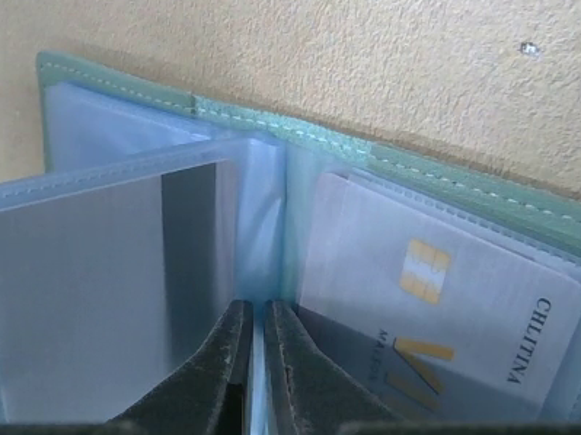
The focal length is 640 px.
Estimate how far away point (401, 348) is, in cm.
12.3
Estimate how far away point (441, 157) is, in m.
0.116
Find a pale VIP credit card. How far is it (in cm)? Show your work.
Position in the image: (440, 316)
Edges: (305, 264), (553, 375)
Span in pixels = sqrt((553 - 305)^2 + (375 - 264)^2) = 272 px
Real span ≈ 5.2 cm
Depth = focal length * real span / span in pixels = 640 * 5.2 / 272 = 12.2 cm
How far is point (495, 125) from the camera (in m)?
0.108
